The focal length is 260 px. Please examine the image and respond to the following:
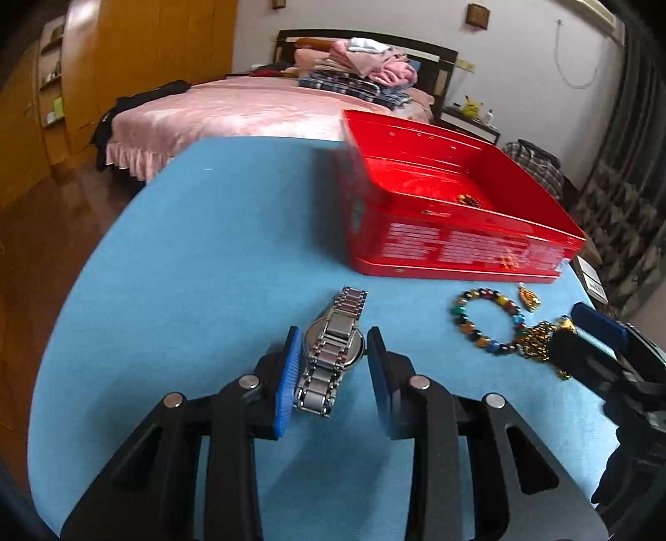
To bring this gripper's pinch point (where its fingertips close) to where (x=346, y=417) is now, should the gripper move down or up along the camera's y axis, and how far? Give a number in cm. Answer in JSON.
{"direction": "down", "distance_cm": 3.7}

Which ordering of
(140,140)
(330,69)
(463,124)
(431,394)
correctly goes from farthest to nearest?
(463,124) > (330,69) > (140,140) > (431,394)

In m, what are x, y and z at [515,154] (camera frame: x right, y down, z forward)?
(1.412, -0.937, 1.479)

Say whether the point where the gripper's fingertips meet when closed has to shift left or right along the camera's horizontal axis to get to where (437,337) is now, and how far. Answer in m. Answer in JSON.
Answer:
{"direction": "right", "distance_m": 0.067}

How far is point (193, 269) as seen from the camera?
0.163 metres

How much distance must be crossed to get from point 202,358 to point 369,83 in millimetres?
1372

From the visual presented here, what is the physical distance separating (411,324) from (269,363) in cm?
10.0

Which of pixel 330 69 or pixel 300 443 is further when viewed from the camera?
pixel 330 69

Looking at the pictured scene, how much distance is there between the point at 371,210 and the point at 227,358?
118 millimetres

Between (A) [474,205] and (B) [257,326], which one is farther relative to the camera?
(A) [474,205]

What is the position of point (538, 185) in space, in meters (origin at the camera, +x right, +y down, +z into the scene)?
(0.256, -0.111, 0.234)

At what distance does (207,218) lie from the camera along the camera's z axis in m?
0.203

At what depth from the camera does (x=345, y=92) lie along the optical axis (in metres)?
1.100

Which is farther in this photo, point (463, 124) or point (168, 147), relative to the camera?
point (463, 124)

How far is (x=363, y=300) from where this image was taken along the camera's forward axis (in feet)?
0.473

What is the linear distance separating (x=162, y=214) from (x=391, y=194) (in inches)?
8.14

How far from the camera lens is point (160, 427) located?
0.050 metres

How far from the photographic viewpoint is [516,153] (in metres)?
1.471

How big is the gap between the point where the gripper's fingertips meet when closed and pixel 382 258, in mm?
67

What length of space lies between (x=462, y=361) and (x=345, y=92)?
54.62 inches

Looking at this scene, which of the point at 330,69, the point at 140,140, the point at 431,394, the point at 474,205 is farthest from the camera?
the point at 330,69

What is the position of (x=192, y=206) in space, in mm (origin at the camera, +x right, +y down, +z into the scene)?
(-136, -65, 213)

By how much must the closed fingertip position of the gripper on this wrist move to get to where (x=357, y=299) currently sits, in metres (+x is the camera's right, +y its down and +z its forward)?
(0.013, -0.020, 0.012)

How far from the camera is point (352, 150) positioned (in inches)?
7.65

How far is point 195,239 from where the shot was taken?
184 millimetres

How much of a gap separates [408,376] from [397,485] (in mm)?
67

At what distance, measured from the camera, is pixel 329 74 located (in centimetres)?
109.6
